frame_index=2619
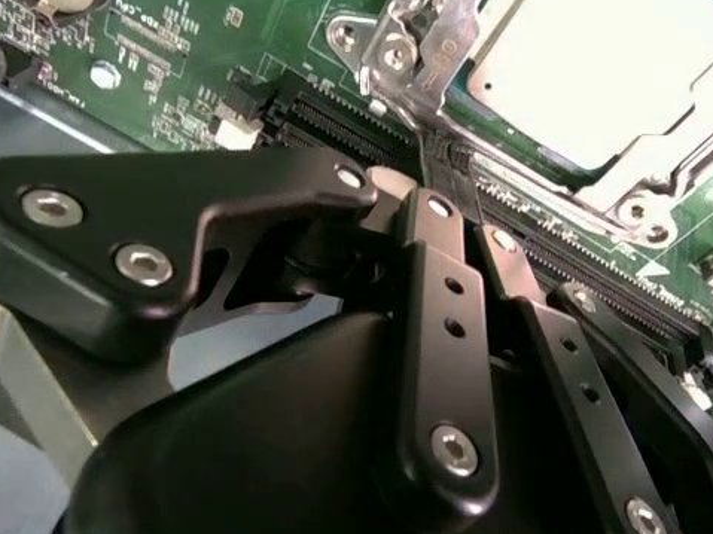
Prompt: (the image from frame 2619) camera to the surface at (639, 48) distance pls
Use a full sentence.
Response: The distance between the lens and the surface at (639, 48) is 118 millimetres.

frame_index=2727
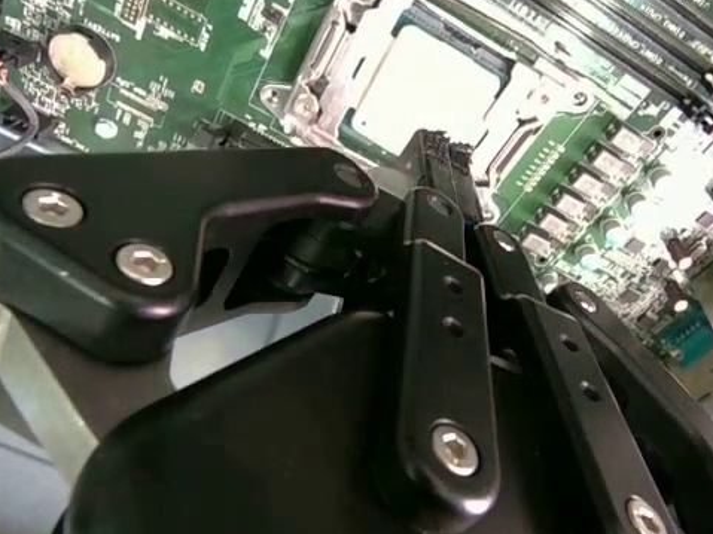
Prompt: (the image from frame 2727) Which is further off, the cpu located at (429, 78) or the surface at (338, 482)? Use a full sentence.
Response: Looking at the cpu located at (429, 78) and the surface at (338, 482), the one further back is the cpu located at (429, 78).

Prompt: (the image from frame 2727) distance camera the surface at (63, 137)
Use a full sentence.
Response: Along the camera's viewing axis, the surface at (63, 137) is 244 millimetres out.

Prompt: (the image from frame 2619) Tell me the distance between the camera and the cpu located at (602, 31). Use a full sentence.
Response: By my estimate, the cpu located at (602, 31) is 118 millimetres from the camera.

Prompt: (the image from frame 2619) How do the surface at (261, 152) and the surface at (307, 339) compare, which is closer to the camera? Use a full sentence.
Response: Of the surface at (307, 339) and the surface at (261, 152), the one nearer the lens is the surface at (307, 339).

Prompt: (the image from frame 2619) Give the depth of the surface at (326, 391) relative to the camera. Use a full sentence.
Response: Seen from the camera, the surface at (326, 391) lies at a depth of 77 millimetres.

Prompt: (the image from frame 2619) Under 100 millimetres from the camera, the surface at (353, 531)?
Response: yes

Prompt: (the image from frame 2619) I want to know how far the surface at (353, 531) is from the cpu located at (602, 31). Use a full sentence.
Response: As the crow flies, the surface at (353, 531) to the cpu located at (602, 31) is 107 millimetres.

